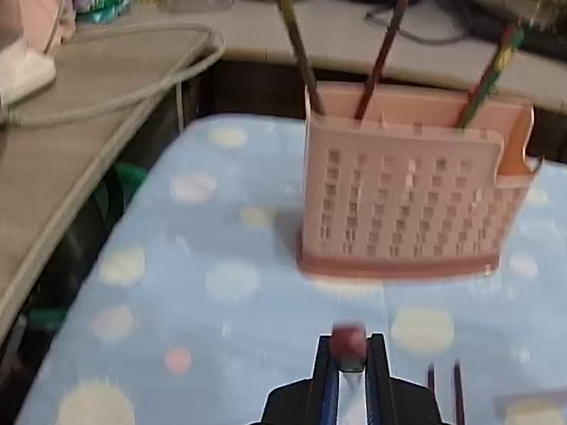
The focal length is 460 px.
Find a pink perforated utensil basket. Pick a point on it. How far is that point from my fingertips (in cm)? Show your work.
Where the fingertips would meet: at (350, 348), depth ~ 13.1 cm
Pink perforated utensil basket: at (405, 195), depth ~ 33.7 cm
Ahead = object depth - fingertip depth = 33.7 - 13.1 = 20.6 cm
Right of the fingertips ~ 4.1 cm
Down from the fingertips ~ -6.0 cm
Total distance = sqrt(ahead**2 + right**2 + down**2) = sqrt(20.6**2 + 4.1**2 + (-6.0)**2) = 21.8 cm
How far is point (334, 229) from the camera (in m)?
0.351
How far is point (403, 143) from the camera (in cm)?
29.9
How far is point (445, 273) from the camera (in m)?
0.396
